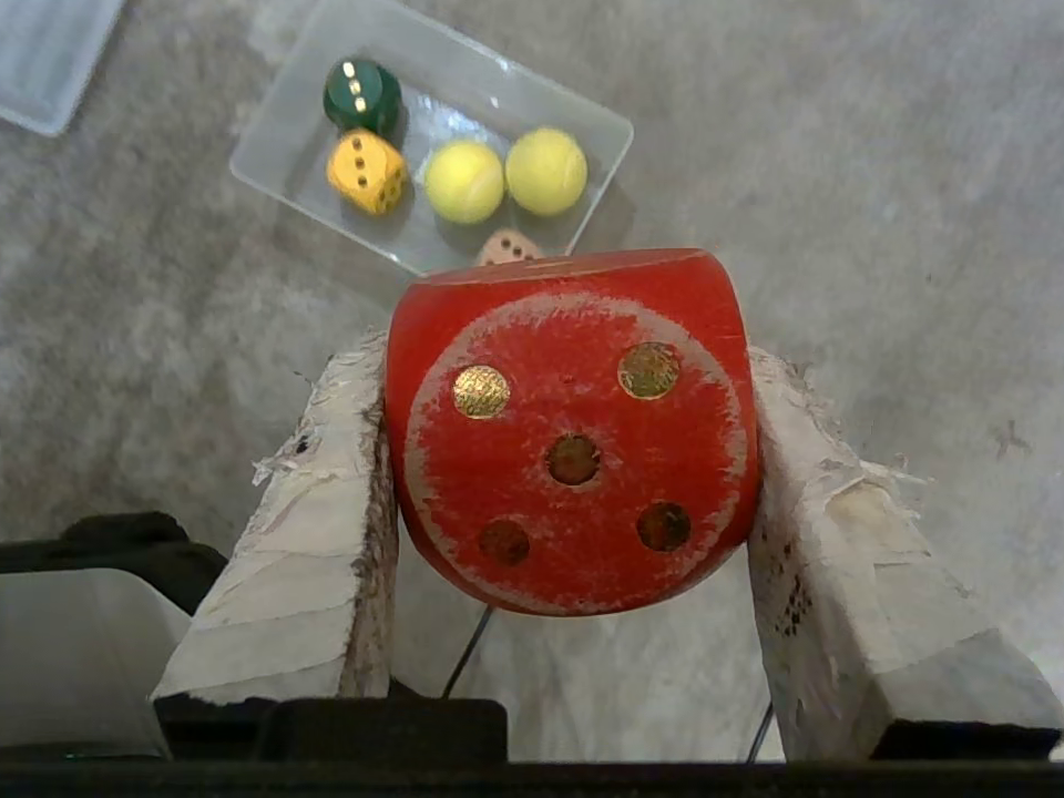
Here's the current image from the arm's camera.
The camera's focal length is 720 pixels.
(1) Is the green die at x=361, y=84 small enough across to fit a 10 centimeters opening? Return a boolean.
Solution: true
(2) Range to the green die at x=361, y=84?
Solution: around 56.3 centimeters
